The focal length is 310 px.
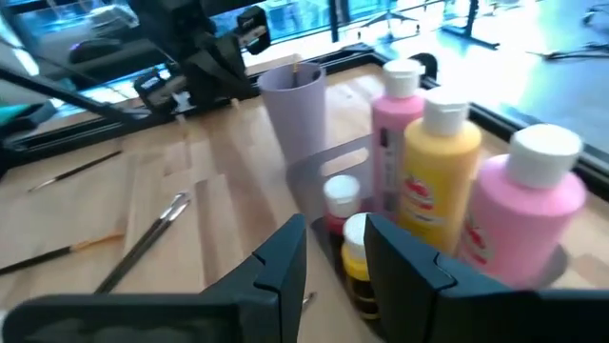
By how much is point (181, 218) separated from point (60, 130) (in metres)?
0.401

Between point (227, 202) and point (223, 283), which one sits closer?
point (223, 283)

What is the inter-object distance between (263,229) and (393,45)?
313.3cm

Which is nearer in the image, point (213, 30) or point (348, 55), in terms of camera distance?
point (213, 30)

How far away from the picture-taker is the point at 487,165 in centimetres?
17.7

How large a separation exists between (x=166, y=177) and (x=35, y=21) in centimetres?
335.0

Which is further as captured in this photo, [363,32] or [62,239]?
[363,32]

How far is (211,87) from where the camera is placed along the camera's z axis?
356 mm

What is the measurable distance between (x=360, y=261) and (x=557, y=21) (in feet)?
12.722

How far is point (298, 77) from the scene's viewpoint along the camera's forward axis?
37.8 centimetres

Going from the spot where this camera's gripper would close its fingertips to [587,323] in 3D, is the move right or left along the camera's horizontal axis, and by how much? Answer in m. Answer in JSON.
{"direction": "right", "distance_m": 0.022}

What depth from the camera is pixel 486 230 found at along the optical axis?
17.5 centimetres

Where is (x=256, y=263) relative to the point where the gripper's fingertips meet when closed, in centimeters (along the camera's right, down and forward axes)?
(-2.2, 0.2, -4.1)

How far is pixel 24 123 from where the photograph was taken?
2574 millimetres

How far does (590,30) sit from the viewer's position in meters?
2.669

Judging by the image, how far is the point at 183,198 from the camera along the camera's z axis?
41.0cm

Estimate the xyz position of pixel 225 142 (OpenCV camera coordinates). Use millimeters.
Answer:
(-141, -47, 508)

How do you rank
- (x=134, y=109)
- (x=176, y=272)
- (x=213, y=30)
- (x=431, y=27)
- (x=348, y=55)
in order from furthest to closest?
(x=431, y=27), (x=348, y=55), (x=134, y=109), (x=213, y=30), (x=176, y=272)

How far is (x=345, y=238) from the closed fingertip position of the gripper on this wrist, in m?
0.097

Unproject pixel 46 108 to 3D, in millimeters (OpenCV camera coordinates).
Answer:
(-2346, -557, 2705)

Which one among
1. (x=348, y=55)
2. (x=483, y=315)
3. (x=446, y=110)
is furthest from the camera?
(x=348, y=55)

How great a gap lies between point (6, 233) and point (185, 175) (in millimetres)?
237

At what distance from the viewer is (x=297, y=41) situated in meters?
3.395

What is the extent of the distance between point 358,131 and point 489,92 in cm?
207.2

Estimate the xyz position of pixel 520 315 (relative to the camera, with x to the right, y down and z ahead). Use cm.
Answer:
(2.6, 1.8, 3.8)

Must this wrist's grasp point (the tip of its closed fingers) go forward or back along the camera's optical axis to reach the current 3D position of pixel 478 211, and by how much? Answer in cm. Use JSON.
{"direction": "forward", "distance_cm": 6.8}

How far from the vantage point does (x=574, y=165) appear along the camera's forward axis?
1.110 ft
